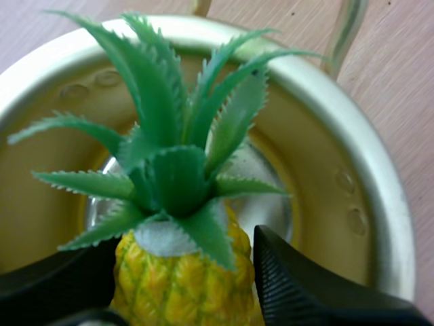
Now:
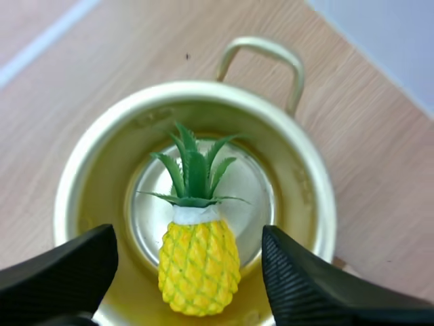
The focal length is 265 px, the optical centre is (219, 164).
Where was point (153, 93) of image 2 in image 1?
[83, 40]
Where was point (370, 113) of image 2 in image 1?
out of view
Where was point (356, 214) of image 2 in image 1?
[413, 223]
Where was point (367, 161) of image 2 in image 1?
[433, 145]
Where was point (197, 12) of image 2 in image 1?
out of view
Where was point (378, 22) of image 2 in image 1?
out of view
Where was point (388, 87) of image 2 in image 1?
out of view
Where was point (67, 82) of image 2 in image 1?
out of view
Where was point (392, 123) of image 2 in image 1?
out of view
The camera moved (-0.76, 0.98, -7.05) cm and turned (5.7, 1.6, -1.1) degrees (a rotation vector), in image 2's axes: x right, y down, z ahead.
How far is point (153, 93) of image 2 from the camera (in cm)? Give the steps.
Same point in image 1: (83, 40)
Lens distortion: small
With the camera's turn undone = (83, 40) rotated by (-5.7, -1.6, 1.1) degrees = (81, 67)
Parallax in x = 81 - 153 = -72 px
Pixels from centre = 81 - 219 = -138 px
Depth = (focal length × move right - pixels from centre × move ahead) / parallax = (265 × (-0.76) - (-138) × (-7.05)) / (-72) = (-201.4 - 972.9) / (-72) = -1174.3 / (-72) = 16.3 cm
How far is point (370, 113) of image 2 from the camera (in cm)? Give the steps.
Same point in image 1: out of view, so can't triangulate
Estimated depth ≈ 23.1 cm
